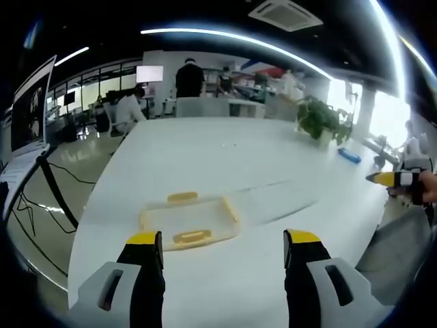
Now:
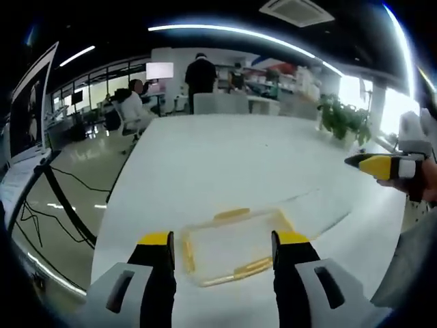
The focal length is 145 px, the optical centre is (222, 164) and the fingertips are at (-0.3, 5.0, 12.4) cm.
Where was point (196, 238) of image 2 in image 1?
[151, 215]
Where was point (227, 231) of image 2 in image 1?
[177, 211]
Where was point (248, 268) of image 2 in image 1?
[184, 238]
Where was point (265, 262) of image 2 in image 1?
[200, 236]
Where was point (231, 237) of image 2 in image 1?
[180, 216]
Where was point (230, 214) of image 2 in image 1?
[180, 198]
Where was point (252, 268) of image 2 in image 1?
[189, 239]
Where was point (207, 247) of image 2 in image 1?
[158, 222]
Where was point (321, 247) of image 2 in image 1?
[273, 232]
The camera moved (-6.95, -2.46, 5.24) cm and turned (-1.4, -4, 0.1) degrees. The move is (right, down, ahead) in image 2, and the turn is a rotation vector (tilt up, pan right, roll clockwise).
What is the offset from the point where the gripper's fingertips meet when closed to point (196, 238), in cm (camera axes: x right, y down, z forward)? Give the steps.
In image 1: (151, 215)
Lens distortion: too large to triangulate
Depth: about 20.7 cm
Right of the camera: about -4.2 cm
Down from the camera: about 11.8 cm
From the fingertips = (right, down, depth) - fingertips = (-4.2, 11.8, 20.7) - (-0.3, 5.0, 12.4) = (-3.9, 6.8, 8.3) cm
Between the fingers? no
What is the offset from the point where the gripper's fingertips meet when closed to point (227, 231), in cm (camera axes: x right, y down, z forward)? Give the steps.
In image 1: (177, 211)
Lens distortion: too large to triangulate
Depth: about 22.2 cm
Right of the camera: about 0.9 cm
Down from the camera: about 11.1 cm
From the fingertips = (right, down, depth) - fingertips = (0.9, 11.1, 22.2) - (-0.3, 5.0, 12.4) = (1.2, 6.1, 9.8) cm
Between the fingers? no
